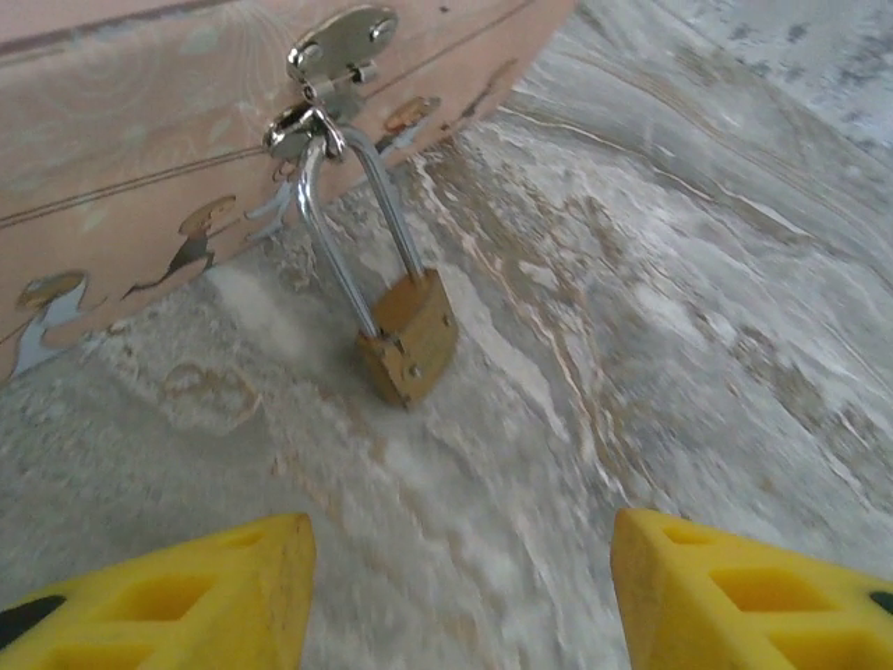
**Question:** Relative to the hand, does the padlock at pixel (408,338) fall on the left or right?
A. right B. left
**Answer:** B. left

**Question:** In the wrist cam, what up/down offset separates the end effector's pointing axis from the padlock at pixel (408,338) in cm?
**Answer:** Up: 1.3 centimetres

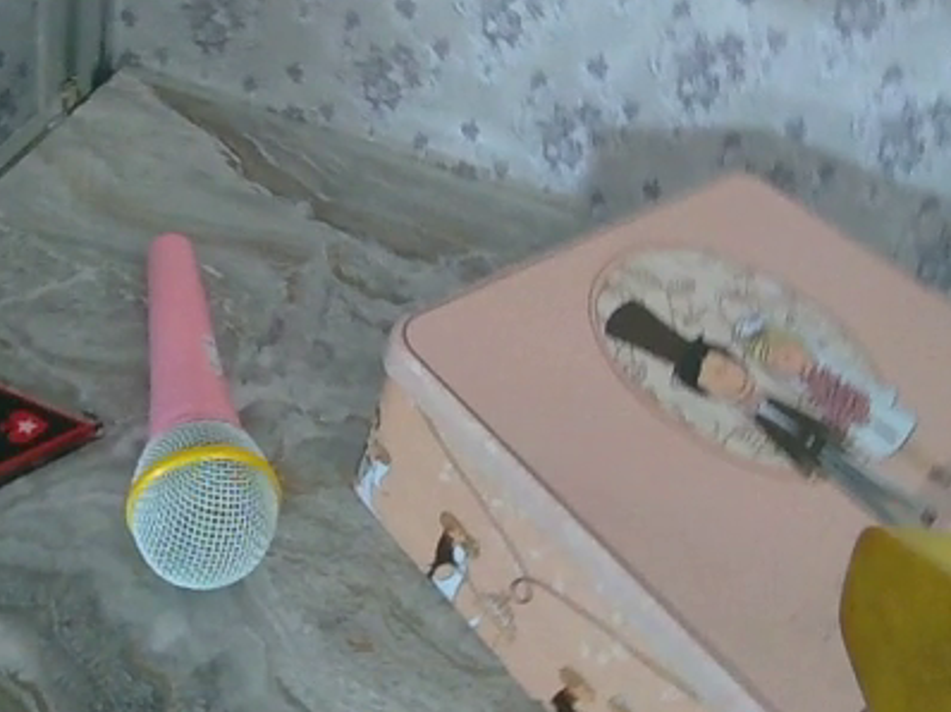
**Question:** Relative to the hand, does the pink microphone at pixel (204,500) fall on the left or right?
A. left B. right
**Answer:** A. left

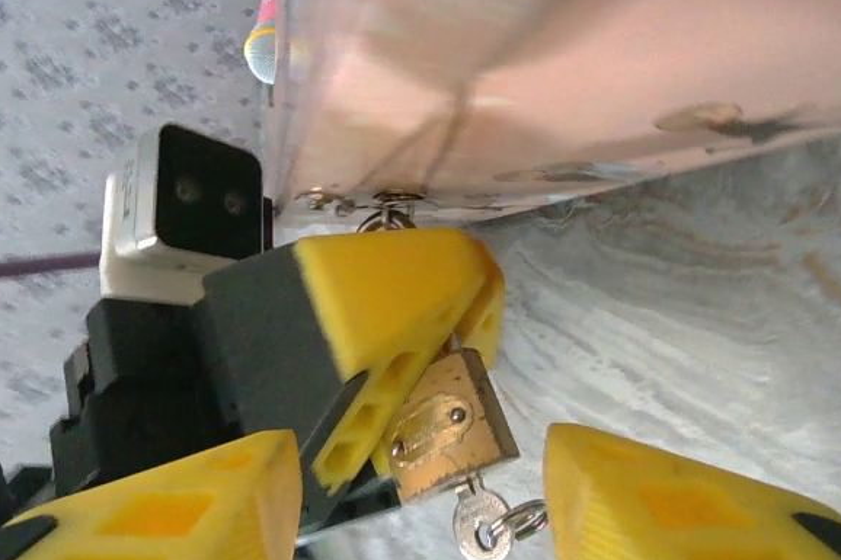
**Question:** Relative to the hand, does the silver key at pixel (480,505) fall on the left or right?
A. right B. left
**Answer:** A. right

